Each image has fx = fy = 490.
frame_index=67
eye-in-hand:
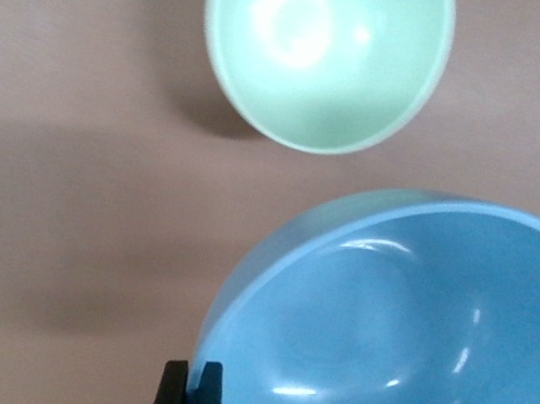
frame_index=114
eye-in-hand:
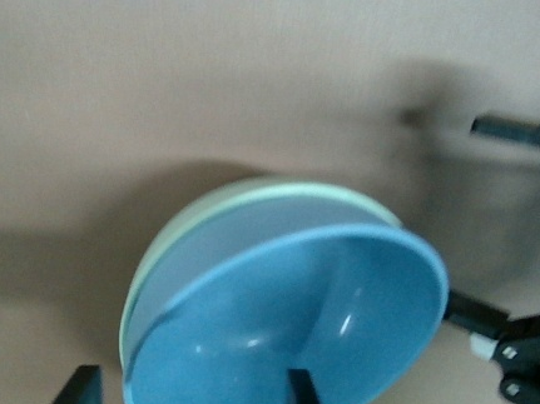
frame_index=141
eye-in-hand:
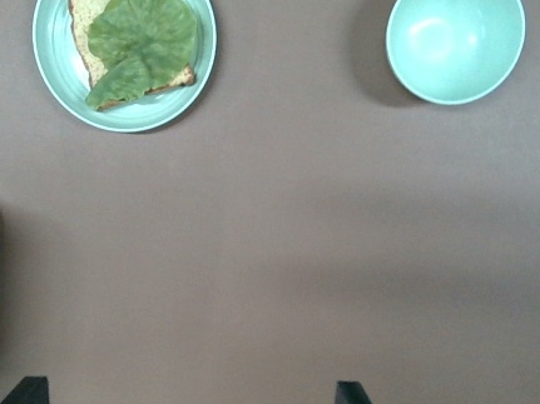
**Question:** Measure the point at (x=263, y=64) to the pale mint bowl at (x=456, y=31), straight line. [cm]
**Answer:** About 21.0 cm.

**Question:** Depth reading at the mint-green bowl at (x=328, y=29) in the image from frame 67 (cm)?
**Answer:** About 30.8 cm.

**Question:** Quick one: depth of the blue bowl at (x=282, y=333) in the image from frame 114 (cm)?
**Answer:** About 25.0 cm.

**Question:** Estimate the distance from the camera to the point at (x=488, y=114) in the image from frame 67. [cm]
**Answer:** About 37.1 cm.

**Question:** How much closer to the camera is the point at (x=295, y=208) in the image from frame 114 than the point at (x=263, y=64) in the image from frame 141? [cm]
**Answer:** 38.2 cm.

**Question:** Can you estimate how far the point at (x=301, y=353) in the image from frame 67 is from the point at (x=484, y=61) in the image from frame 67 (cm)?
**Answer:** About 26.4 cm.

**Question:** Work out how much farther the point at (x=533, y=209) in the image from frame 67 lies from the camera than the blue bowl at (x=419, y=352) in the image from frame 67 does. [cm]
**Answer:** About 20.2 cm.

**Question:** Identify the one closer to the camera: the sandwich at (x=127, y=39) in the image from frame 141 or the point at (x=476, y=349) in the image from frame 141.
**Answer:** The sandwich at (x=127, y=39) in the image from frame 141.

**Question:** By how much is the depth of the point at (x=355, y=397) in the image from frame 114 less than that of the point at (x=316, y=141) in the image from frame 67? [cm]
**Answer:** 5.6 cm.

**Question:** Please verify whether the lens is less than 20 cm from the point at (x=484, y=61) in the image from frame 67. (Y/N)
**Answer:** N.

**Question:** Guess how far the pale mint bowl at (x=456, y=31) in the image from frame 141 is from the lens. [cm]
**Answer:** About 55.2 cm.

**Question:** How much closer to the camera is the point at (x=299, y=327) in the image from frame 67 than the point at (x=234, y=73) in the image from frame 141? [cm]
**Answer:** 35.5 cm.

